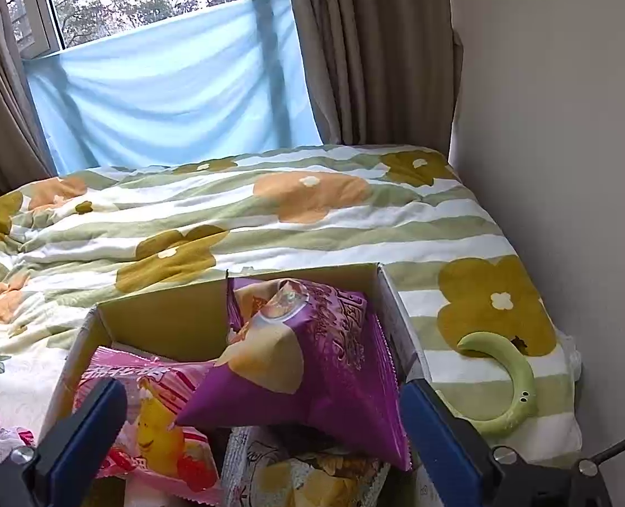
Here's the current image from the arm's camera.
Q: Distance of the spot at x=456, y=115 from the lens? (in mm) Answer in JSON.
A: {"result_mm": 1203}
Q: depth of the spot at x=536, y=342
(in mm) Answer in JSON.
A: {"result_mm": 511}
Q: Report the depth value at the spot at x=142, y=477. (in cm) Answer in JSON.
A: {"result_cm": 13.9}
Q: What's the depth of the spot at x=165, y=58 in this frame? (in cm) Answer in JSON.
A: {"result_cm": 113.1}
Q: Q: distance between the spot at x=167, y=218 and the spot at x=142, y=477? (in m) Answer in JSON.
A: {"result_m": 0.799}
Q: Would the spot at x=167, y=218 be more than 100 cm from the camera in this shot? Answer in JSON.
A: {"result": false}
